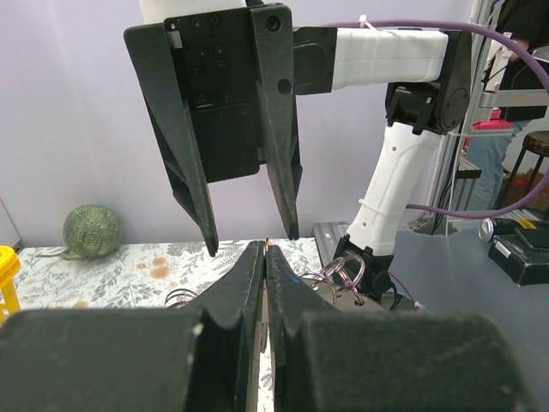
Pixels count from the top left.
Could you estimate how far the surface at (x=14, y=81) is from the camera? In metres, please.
Estimated at 0.667 m.
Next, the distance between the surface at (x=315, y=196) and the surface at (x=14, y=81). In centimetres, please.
roughly 68.3 cm
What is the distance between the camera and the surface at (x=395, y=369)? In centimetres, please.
Looks like 3.0 cm.
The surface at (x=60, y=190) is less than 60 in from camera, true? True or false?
True
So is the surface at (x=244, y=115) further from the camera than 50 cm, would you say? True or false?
False
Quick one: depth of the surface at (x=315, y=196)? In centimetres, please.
82.5 cm.
